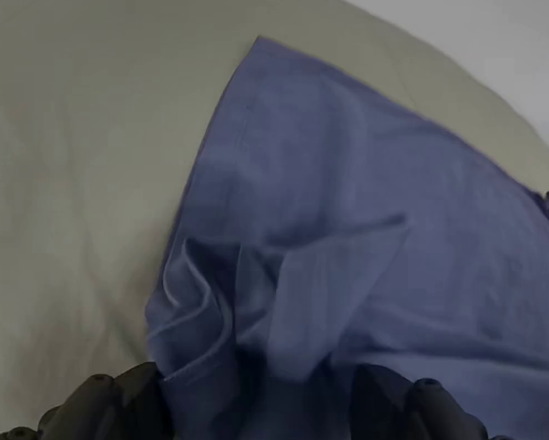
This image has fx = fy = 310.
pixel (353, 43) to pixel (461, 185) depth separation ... 141 mm
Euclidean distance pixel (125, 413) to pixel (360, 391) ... 83 mm
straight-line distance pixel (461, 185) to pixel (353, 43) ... 260 mm
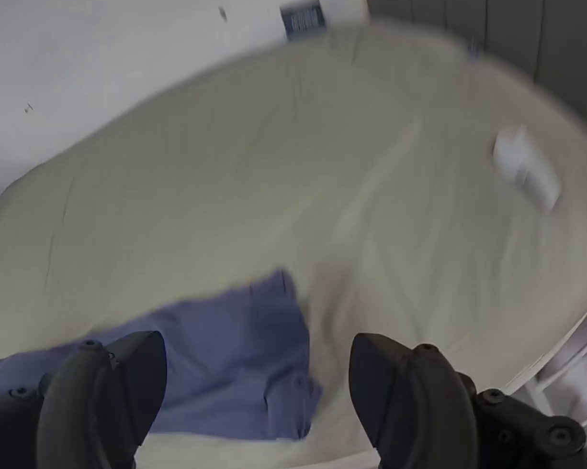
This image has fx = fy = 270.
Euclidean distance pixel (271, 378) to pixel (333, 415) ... 82 mm
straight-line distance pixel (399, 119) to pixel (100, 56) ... 1121 mm
